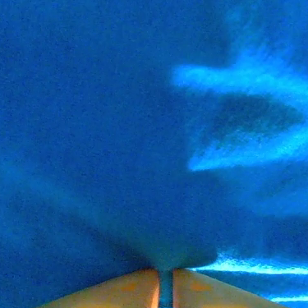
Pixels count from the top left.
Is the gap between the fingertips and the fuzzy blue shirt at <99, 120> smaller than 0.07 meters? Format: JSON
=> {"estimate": true}
